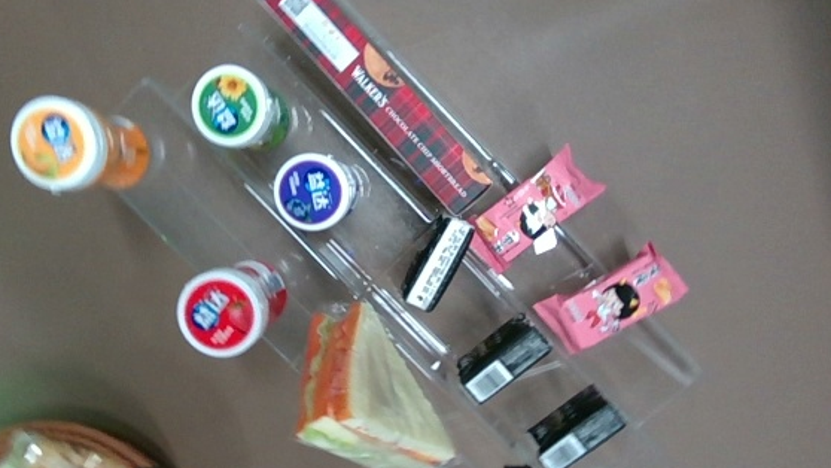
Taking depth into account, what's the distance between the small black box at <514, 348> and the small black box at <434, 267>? ~8.7cm
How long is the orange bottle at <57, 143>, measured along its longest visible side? ~8.9cm
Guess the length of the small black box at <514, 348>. ~7.1cm
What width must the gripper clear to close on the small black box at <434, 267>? ~3.0cm
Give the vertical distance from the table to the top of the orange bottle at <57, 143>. ~23.1cm
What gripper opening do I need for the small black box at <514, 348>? ~3.9cm
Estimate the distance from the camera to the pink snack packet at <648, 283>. ~50.0cm
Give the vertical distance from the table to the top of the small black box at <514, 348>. ~14.4cm
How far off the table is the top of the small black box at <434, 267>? ~14.4cm
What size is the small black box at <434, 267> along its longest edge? ~7.5cm
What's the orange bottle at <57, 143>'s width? ~5.1cm
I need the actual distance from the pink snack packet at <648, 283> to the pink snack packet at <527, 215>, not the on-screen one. ~12.2cm
